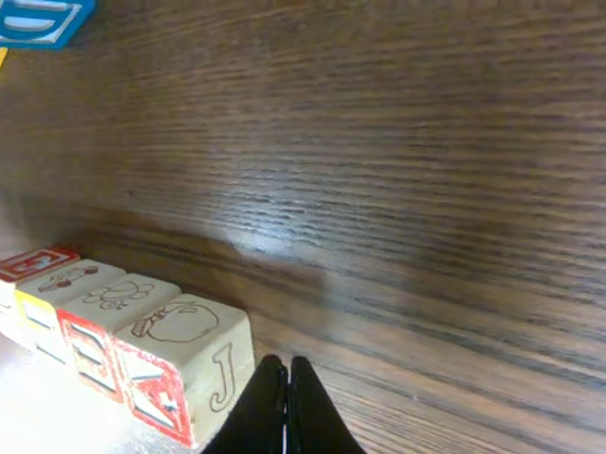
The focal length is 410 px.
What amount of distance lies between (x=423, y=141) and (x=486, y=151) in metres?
0.012

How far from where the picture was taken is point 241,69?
0.342 feet

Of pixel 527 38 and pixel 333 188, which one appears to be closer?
pixel 527 38

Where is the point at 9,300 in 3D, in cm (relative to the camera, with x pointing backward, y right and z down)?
(-15.4, -11.5, 2.9)

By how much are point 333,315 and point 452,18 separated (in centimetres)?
7.5

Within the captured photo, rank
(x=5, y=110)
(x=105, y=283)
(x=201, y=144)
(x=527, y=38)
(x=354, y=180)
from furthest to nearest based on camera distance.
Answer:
1. (x=5, y=110)
2. (x=105, y=283)
3. (x=201, y=144)
4. (x=354, y=180)
5. (x=527, y=38)

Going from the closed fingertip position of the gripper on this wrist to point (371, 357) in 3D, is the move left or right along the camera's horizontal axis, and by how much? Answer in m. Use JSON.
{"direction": "right", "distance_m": 0.023}

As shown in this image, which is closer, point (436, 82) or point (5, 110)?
point (436, 82)

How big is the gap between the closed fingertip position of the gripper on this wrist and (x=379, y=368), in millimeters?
30

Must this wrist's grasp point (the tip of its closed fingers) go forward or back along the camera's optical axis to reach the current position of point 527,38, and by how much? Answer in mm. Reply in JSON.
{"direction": "back", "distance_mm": 23}

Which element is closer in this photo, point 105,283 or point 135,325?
point 135,325

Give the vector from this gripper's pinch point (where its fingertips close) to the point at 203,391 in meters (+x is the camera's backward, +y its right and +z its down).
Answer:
(-0.019, -0.023, 0.012)

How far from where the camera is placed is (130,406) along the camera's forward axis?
0.411ft

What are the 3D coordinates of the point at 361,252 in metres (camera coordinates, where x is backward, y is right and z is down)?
(-0.102, 0.014, 0.006)

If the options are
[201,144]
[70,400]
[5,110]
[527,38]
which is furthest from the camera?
[70,400]

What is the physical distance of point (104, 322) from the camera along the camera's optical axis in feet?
0.407

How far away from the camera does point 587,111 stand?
2.80 inches

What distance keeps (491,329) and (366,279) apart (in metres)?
0.030

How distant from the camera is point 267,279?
12.1cm

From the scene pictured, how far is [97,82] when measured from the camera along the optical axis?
0.445 feet

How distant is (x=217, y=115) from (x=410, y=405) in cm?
9.4

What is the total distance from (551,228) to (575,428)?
0.044 m

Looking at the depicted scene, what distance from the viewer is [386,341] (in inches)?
4.18

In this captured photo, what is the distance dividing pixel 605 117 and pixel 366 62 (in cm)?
4.4

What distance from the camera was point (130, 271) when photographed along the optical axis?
159 millimetres

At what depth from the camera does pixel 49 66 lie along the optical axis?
0.483 feet

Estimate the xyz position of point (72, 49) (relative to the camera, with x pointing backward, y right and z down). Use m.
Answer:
(-0.137, -0.080, -0.062)
